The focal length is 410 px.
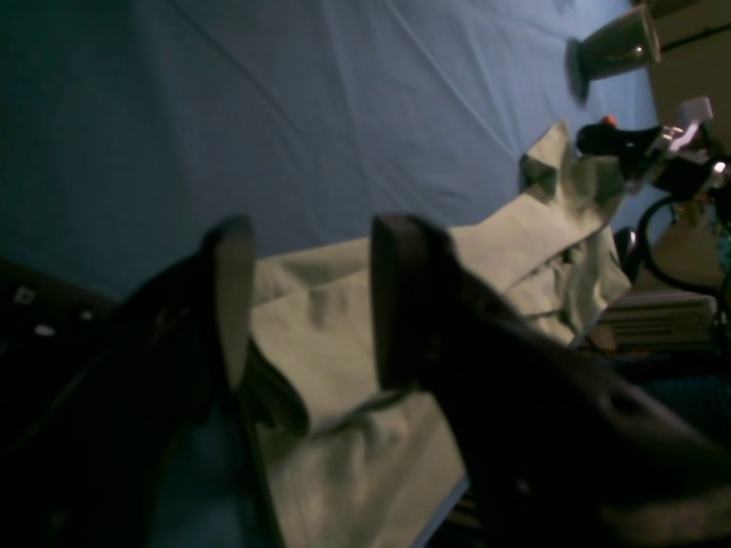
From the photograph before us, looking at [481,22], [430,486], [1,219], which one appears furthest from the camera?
[481,22]

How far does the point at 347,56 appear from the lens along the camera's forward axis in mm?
297

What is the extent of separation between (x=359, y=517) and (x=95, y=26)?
285 millimetres

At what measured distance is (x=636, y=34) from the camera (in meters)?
0.651

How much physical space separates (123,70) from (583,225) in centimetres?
51.6

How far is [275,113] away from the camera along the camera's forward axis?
24.3 centimetres

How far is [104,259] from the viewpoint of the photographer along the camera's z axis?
16.7cm

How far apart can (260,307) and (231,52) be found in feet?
0.476

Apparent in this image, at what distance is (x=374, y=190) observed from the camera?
298mm

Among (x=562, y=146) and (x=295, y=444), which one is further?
(x=562, y=146)

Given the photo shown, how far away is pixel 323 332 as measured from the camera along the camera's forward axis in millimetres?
226

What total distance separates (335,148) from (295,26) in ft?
0.266

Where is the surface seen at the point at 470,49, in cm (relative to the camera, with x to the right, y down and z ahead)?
(10.4, -22.8, 43.2)

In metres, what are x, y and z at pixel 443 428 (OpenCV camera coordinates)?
(0.056, 0.113, 0.307)

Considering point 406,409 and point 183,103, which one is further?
point 406,409

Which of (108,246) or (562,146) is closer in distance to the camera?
(108,246)

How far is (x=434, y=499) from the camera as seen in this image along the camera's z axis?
28.2 cm

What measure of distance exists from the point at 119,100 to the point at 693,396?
3.658 feet

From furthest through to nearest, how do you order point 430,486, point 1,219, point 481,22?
point 481,22 → point 430,486 → point 1,219

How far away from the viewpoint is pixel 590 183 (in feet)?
1.918

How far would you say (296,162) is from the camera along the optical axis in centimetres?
25.0

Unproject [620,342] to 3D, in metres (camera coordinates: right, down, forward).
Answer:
(0.621, 0.170, 1.073)

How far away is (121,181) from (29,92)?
0.047m
